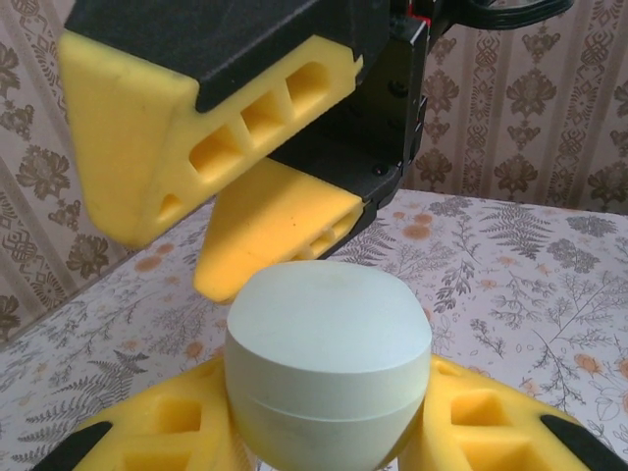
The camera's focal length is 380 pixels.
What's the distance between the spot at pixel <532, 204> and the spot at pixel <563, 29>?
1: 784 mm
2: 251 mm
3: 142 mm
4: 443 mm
2
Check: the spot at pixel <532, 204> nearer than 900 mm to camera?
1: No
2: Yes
2
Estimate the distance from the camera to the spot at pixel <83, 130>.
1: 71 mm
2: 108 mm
1
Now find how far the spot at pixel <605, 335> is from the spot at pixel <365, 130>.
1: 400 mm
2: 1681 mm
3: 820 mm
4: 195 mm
1
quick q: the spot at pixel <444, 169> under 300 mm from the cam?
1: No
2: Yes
1
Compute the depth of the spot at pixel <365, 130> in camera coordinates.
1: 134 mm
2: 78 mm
1
